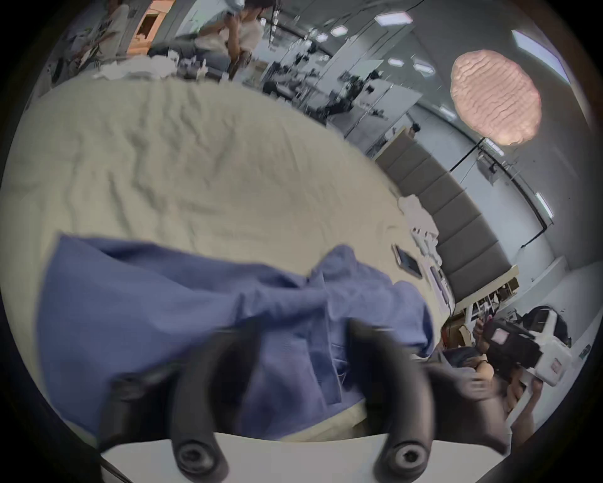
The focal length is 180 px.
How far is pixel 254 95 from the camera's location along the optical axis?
23.60 inches

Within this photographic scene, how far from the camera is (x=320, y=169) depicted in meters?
0.420

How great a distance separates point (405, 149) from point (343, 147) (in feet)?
1.888

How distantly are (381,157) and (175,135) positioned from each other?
135.1cm

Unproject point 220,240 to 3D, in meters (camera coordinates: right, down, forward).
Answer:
(-0.079, -0.001, 0.163)

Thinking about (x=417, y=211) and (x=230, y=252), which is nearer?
(x=230, y=252)

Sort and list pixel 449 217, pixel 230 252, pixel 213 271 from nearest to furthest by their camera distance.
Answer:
pixel 213 271
pixel 230 252
pixel 449 217

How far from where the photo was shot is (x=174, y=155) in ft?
0.582

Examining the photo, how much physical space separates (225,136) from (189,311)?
0.297 m

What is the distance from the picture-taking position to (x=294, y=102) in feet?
10.456

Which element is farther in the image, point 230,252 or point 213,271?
point 230,252

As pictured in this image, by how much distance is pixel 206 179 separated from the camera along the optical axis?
191mm

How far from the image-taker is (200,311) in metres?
0.104

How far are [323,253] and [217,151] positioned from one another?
222 mm

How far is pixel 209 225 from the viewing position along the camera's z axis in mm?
164

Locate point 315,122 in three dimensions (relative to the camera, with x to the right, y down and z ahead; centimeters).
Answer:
(8.0, -68.4, 87.5)

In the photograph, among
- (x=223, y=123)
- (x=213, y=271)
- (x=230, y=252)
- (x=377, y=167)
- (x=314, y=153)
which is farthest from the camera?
(x=377, y=167)

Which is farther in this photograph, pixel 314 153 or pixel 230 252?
pixel 314 153

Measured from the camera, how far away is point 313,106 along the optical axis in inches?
130.74

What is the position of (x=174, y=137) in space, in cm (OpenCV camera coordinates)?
(-19.1, -15.7, 19.3)

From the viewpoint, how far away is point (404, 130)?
100.6 centimetres

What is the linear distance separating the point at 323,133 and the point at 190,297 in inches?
34.68

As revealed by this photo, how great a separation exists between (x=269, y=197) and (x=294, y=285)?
134mm
